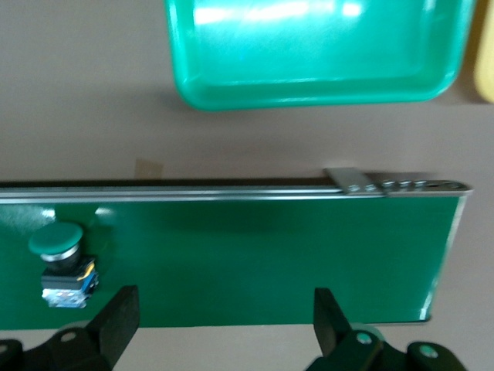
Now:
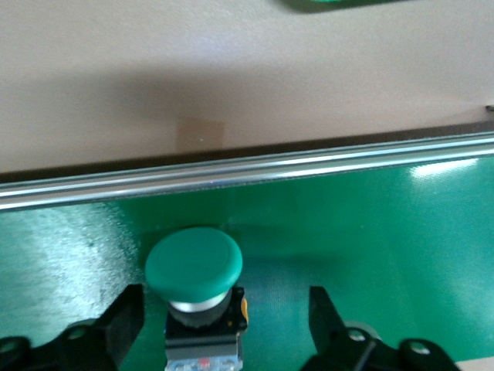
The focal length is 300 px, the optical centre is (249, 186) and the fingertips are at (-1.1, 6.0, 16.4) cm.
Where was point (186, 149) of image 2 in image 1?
[140, 176]
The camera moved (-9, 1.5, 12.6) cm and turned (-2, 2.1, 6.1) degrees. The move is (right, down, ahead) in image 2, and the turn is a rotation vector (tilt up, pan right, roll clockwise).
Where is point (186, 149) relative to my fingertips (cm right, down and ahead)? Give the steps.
Match in image 1: (140, 176)
Lens distortion: small
Without the rotation = (140, 176) rotated by (2, -2.1, -6.1) degrees = (126, 178)
Shift in x = 126 - 186 = -60 px
Pixels from centre = 126 - 249 = -123 px
Depth = (focal length * move right - pixels from centre * move ahead) / shift = (300 * (-9) - (-123) * 12.6) / (-60) = (-2700 - (-1549.8)) / (-60) = -1150.2 / (-60) = 19.2 cm
Right of the camera = (x - centre x) * depth / focal length = (186 - 249) * 19.2 / 300 = -4.0 cm
Down from the camera = (y - centre y) * depth / focal length = (149 - 186) * 19.2 / 300 = -2.4 cm
From the fingertips = (right, down, depth) - fingertips = (-4.0, -2.4, 19.2) - (-1.1, 6.0, 16.4) = (-2.9, -8.4, 2.8) cm
Between the fingers? no
